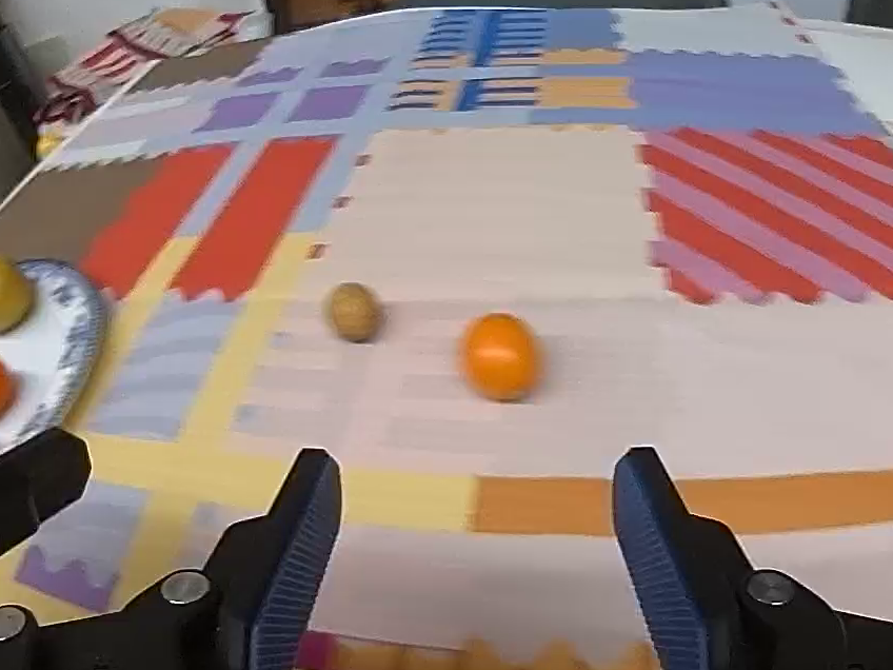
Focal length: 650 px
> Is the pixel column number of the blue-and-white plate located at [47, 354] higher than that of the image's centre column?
no
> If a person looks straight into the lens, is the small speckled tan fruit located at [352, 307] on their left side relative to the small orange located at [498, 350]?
no
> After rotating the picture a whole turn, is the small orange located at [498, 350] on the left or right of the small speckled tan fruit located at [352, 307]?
right
